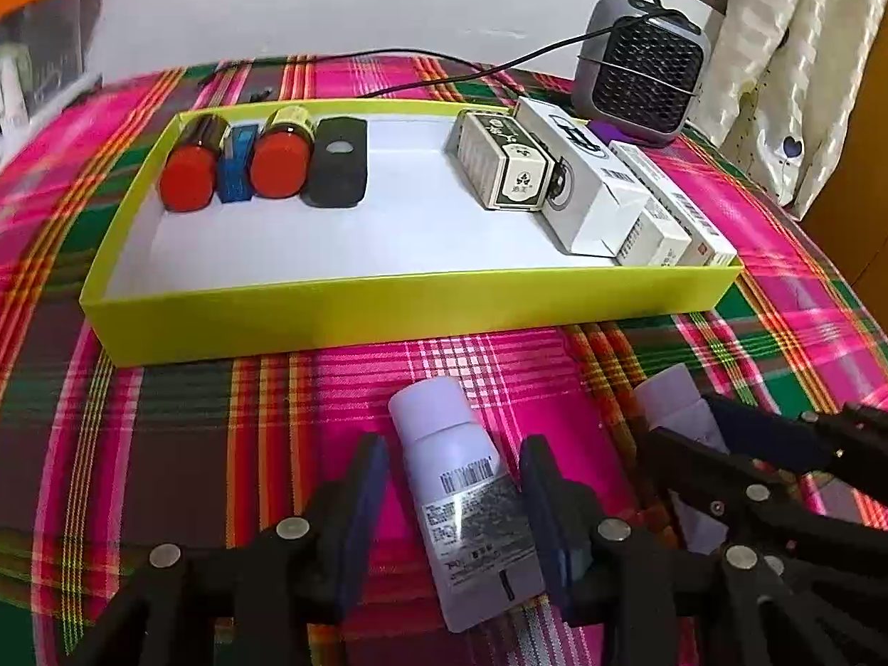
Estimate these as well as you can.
| width (the lilac bottle at pixel 469,504) | 0.027 m |
| sensor-to-yellow tray at pixel 145,324 distance | 0.113 m |
| distance camera to the lilac bottle at pixel 469,504 | 0.107 m |
